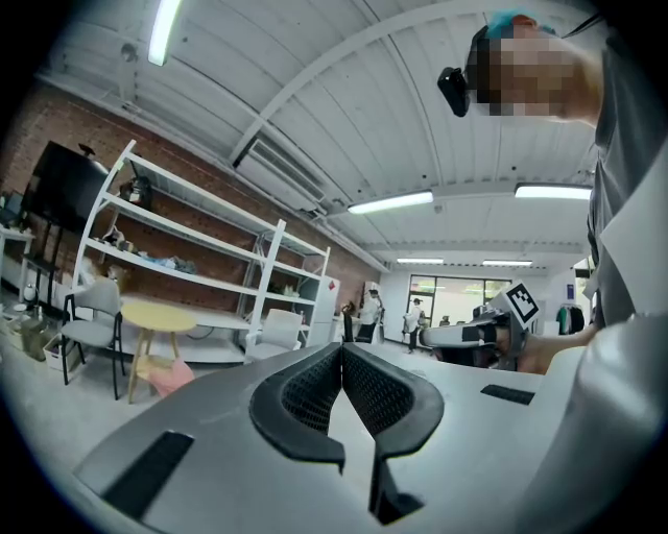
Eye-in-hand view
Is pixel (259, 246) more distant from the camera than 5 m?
Nope
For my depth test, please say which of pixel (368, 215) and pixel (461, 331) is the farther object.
Pixel (368, 215)
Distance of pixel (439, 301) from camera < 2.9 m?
Nope
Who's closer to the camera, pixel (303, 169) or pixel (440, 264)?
Pixel (303, 169)
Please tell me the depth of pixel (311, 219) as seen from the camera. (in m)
2.95 m
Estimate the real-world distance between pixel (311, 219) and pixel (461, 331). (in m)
3.03 m
